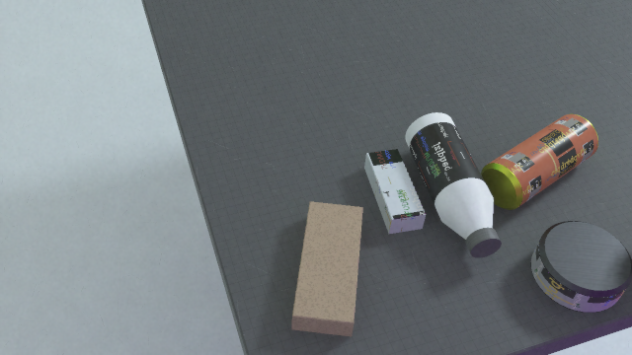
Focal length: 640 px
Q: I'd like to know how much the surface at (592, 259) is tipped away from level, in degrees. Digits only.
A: 0
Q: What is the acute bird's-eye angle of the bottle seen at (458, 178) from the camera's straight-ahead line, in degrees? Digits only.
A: 15
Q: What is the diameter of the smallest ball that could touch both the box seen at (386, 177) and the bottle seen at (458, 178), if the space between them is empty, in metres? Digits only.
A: 0.013
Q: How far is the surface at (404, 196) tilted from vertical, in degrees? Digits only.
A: 90
